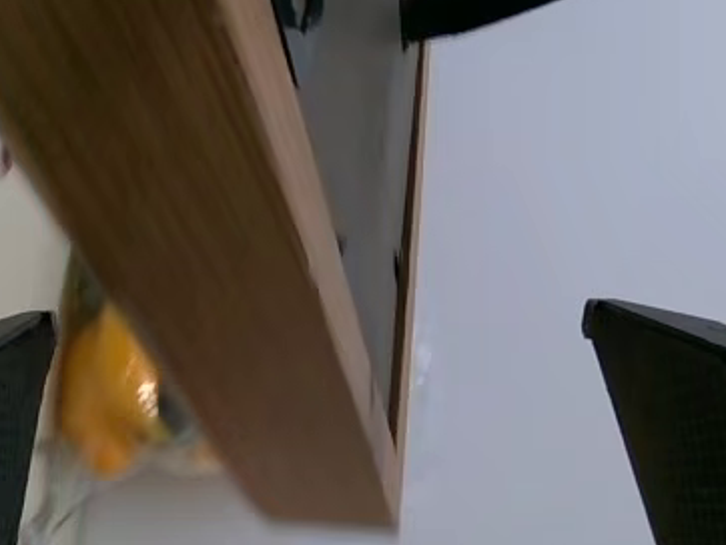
Query: What's the range from the camera to the spot at pixel (x=213, y=129)?
Result: I'd say 0.080 metres.
Query: Guess how far the spot at pixel (x=660, y=375) is from the lens.
Result: About 0.094 metres from the camera.
Query: I need to know if the spot at pixel (x=682, y=381) is closer than 0.2 metres to the camera. Yes or no?
Result: Yes.
Query: distance camera the spot at pixel (x=207, y=263)
Result: I'd estimate 0.095 metres.
Query: What's the camera depth reading for the spot at pixel (x=189, y=203)?
Result: Maybe 0.088 metres.
Query: Work out how far the spot at pixel (x=718, y=471) is from the camera's viewpoint.
Result: It's about 0.082 metres away.
